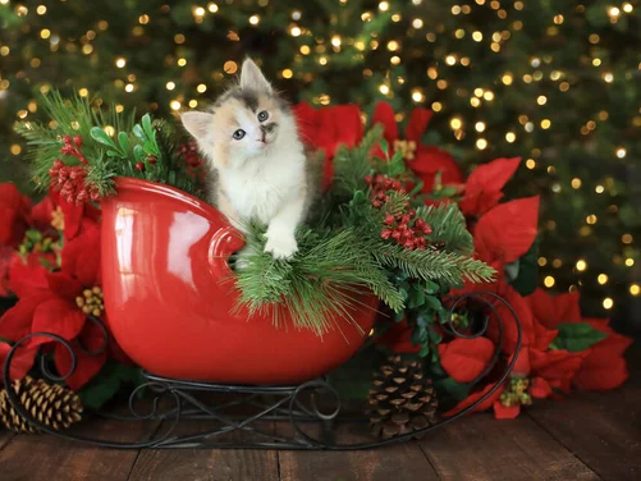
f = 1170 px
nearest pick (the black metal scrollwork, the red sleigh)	the red sleigh
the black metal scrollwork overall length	17.9 inches
